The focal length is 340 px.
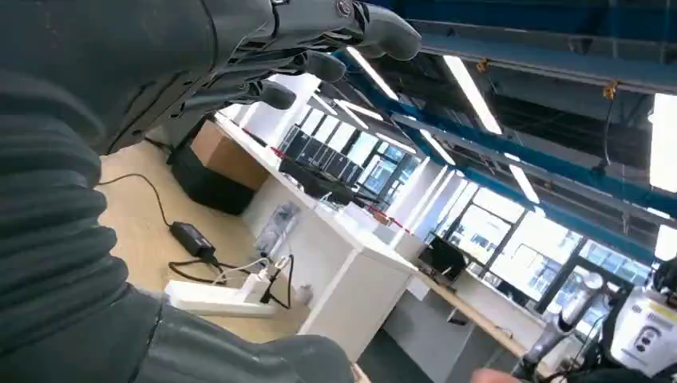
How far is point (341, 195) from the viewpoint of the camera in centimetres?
79.8

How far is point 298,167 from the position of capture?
0.840 meters

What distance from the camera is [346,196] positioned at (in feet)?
2.662
